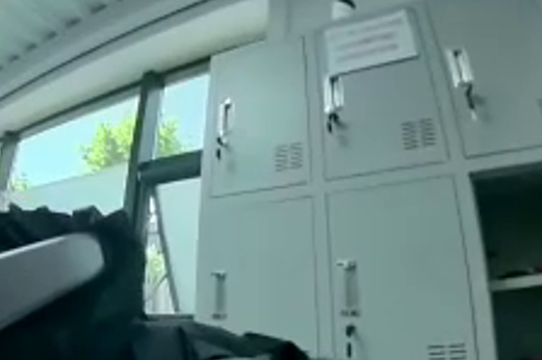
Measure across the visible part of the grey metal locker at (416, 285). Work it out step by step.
Physical size ~ 25.3 cm
Endpoints: (332, 294), (467, 281)
Size in pixels = sqrt((467 - 332)**2 + (294 - 281)**2) = 136 px
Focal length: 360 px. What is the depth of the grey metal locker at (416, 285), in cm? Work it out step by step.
Depth = focal length * physical size / size in pixels = 360 * 25.3 / 136 = 67.0 cm
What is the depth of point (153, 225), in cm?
195.0
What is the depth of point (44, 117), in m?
2.54
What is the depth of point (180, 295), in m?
1.79
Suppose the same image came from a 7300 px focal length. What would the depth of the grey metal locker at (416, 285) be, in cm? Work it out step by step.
Depth = focal length * physical size / size in pixels = 7300 * 25.3 / 136 = 1358.0 cm
